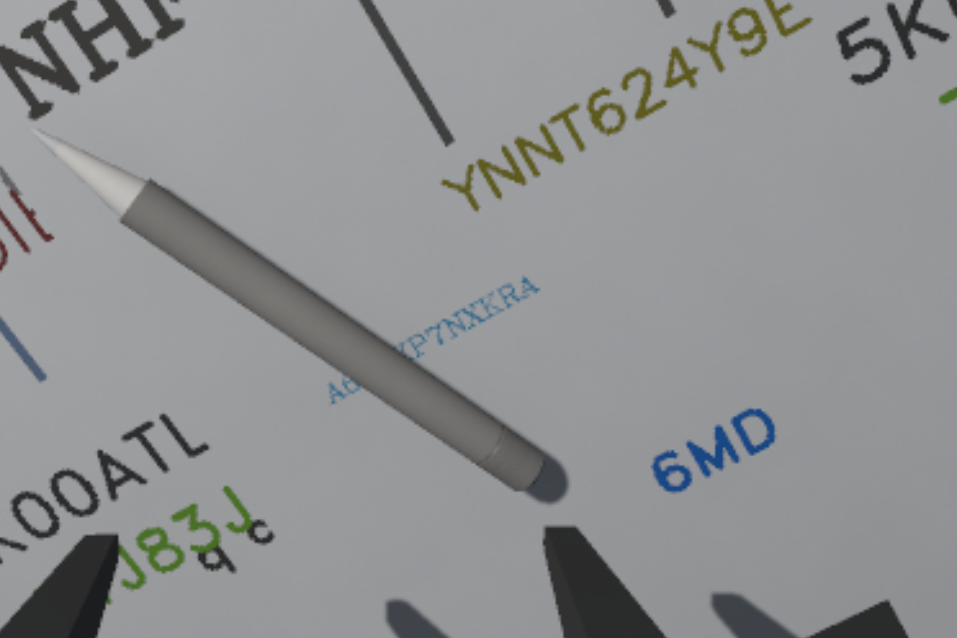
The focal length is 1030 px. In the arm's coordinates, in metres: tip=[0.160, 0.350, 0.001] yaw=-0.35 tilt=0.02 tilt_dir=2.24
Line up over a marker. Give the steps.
Marker: pixel (304, 317)
Going straight down, the gripper lands at: (341, 382)
Gap right in the image ≈ -0.007 m
Gap up in the image ≈ 0.021 m
Image right, in the arm's axes = (cos(yaw), sin(yaw)) = (cos(-0.35), sin(-0.35)) = (0.939, -0.343)
Image up, in the arm's axes = (-sin(yaw), cos(yaw)) = (0.343, 0.939)
Move = gap right × image right + gap up × image up = -0.007 × (0.939, -0.343) + 0.021 × (0.343, 0.939) = (0.001, 0.022) m
Goal = tip + move = (0.160, 0.350) + (0.001, 0.022) = (0.161, 0.372) m
Length of the move = √(0.001² + 0.022²) = 0.022 m
Lined up before moving (within 0.02 m)? 0.022 ≥ 0.02, so no
